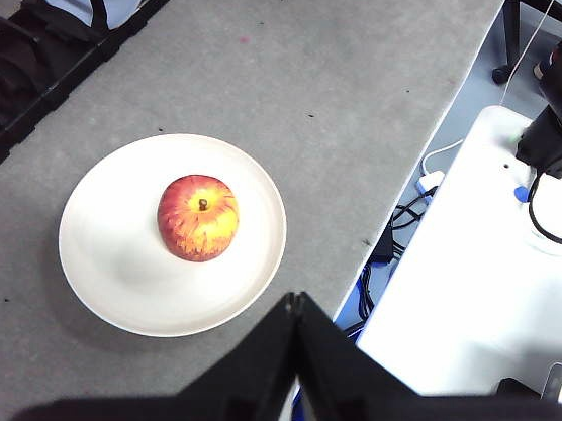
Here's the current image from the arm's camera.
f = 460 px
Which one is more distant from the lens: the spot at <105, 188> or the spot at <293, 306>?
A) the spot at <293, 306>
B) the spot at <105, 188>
B)
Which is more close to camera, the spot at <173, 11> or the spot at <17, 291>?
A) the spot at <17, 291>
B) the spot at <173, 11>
A)
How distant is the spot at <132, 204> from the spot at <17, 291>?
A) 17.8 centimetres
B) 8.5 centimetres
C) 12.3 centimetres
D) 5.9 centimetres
C)
